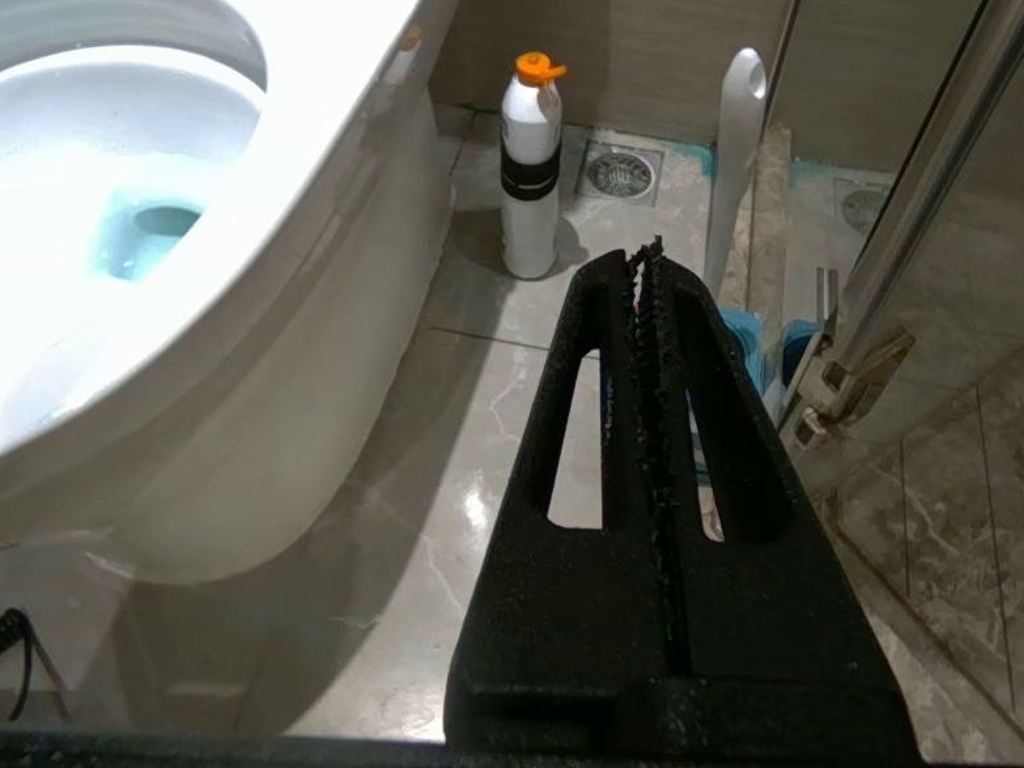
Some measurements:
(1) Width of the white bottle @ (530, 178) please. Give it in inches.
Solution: 2.4 inches
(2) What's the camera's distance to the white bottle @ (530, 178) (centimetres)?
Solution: 81.9 centimetres
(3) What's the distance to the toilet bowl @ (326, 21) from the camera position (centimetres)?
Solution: 55.6 centimetres
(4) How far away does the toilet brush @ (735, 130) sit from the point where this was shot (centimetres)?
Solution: 52.2 centimetres
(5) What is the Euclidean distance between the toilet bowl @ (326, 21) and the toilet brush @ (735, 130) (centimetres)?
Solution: 27.4 centimetres
